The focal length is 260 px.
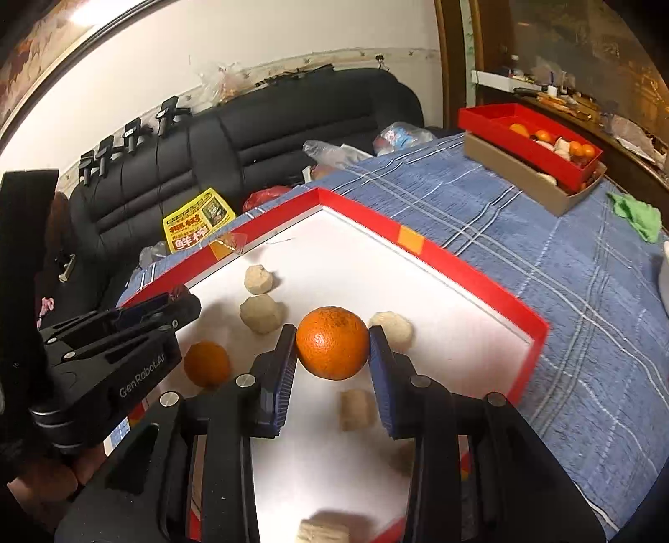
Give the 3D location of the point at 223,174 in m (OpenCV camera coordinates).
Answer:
(-0.431, -0.392, 0.917)

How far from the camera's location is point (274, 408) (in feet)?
0.216

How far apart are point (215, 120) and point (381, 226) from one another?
0.992 meters

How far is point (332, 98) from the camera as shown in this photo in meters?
0.915

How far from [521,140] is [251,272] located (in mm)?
395

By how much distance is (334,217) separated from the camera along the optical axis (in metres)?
0.271

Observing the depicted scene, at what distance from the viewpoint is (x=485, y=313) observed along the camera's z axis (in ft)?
0.554

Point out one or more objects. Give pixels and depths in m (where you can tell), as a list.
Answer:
- blue checked cloth [564, 293]
- green rag [637, 215]
- orange [332, 343]: 0.097 m
- red box [531, 138]

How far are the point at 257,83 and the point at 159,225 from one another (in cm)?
78.7

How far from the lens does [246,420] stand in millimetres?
61

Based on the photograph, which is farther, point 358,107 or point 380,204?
point 358,107

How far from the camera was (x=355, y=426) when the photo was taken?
0.129 m

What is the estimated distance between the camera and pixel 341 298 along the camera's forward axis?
0.198 metres

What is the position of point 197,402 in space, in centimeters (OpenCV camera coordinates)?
(-4.2, 4.1, 6.6)

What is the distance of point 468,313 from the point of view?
0.564 feet

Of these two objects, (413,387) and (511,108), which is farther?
(511,108)

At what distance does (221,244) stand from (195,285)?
0.049 meters

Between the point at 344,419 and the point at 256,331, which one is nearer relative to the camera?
the point at 344,419
